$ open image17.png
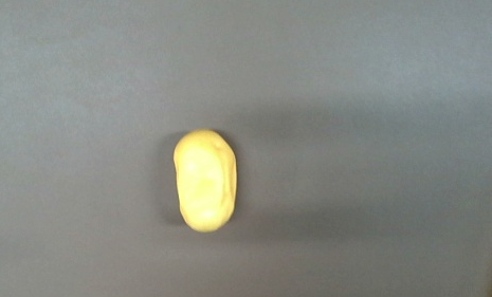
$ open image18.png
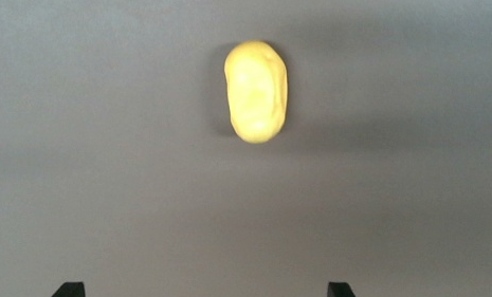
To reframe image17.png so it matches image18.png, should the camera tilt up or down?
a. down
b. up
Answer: a
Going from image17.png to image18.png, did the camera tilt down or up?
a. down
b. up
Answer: a
